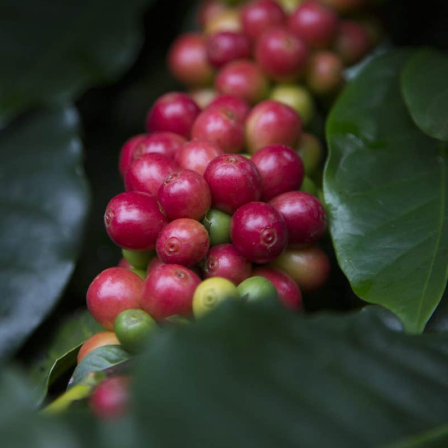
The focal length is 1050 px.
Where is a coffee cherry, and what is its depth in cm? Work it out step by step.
Pixel: (258, 232)
Opposite edges: (243, 204), (272, 259)
Size in pixels = sqrt((272 - 243)^2 + (259 - 204)^2) = 62 px
Real size: about 1.3 cm
Depth = focal length * real size / size in pixels = 1050 * 1.3 / 62 = 22.0 cm
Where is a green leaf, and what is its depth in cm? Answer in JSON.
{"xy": [63, 22], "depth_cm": 34.3}
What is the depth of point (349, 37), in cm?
31.6
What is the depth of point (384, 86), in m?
0.28
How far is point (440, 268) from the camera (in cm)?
22.8
